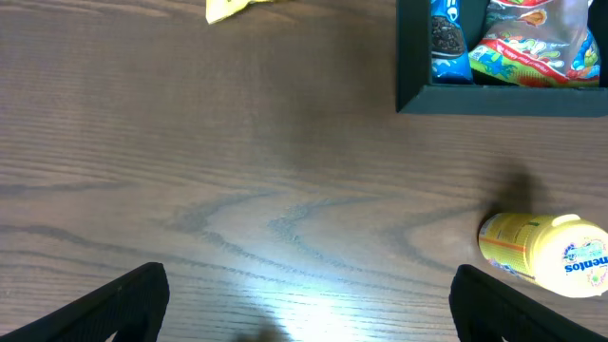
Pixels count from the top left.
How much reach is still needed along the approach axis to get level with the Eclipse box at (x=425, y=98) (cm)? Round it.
approximately 20 centimeters
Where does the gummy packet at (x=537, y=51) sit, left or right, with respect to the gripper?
right
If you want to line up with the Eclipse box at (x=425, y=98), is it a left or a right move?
right
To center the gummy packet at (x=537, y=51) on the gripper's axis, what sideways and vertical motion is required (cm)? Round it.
20 centimeters to the right / 5 centimeters up
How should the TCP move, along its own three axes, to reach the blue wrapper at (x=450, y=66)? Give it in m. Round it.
0.12 meters to the right / 0.04 meters up / 0.20 meters forward
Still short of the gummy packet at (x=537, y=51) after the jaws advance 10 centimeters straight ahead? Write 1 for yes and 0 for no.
1
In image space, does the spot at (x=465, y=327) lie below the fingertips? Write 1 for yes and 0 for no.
1
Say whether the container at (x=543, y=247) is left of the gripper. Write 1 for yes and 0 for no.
0
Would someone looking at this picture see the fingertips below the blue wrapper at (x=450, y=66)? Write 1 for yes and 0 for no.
1
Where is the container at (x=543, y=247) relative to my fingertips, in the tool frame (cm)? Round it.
17 centimeters to the right / 7 centimeters down / 10 centimeters forward
